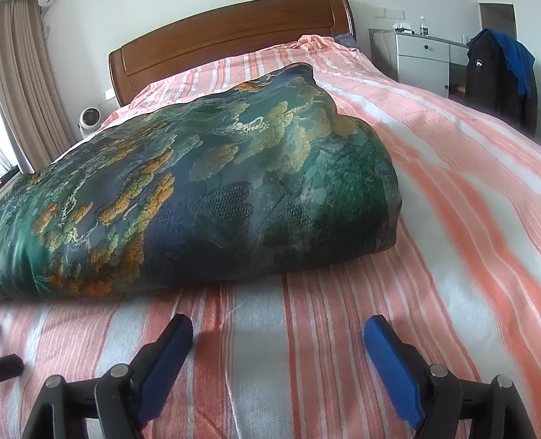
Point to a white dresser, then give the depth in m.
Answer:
(424, 63), 1.285 m

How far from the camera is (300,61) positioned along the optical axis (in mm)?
1394

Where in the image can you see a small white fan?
(90, 121)

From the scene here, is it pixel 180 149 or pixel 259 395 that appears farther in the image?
pixel 180 149

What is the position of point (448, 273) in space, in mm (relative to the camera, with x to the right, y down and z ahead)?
(104, 29, 120)

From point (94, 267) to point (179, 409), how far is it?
8.7 cm

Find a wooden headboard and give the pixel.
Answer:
(228,42)

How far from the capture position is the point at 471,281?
112mm

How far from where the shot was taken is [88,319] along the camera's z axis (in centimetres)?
12.7

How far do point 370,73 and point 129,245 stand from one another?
53.44 inches

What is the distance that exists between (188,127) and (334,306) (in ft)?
0.482

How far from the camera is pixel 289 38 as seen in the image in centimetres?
150.5

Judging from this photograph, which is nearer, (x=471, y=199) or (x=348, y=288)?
(x=348, y=288)

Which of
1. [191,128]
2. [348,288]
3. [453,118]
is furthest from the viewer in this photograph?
[453,118]

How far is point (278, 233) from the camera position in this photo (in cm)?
11.1

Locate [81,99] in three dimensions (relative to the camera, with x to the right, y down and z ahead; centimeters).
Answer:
(-180.6, -122.3, 176.5)

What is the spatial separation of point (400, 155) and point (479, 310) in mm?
190

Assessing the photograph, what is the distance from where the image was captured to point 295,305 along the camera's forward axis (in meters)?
0.123

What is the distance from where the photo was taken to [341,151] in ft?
0.372

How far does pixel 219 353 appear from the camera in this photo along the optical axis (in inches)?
4.20
